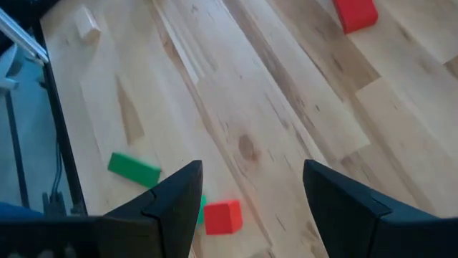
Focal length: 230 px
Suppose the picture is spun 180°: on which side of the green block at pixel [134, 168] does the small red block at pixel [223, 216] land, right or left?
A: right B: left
B: left
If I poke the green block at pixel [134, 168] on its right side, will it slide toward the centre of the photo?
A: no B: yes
A: no
